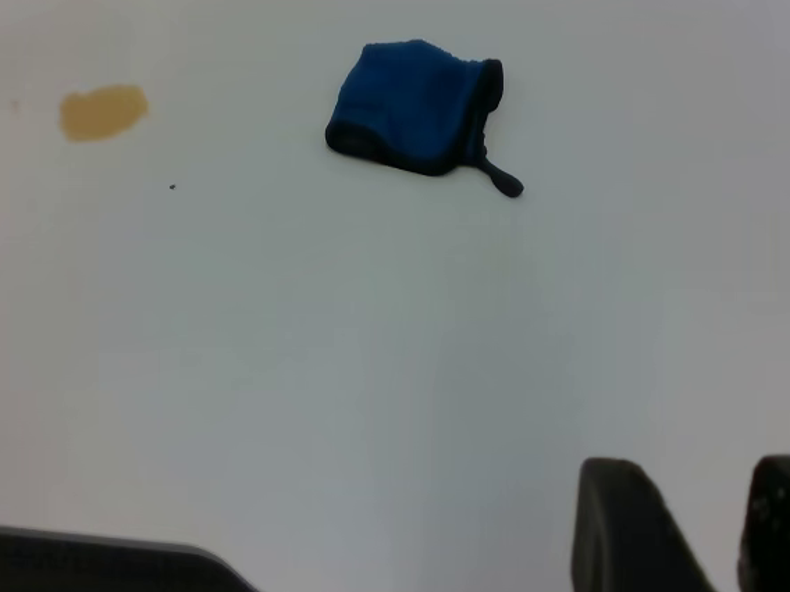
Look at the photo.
Loading items starting from the right side of the image, is the rag loaded after or before the stain?
Answer: Before
Does dragging the stain leftward take it away from the middle of the image?
Answer: Yes
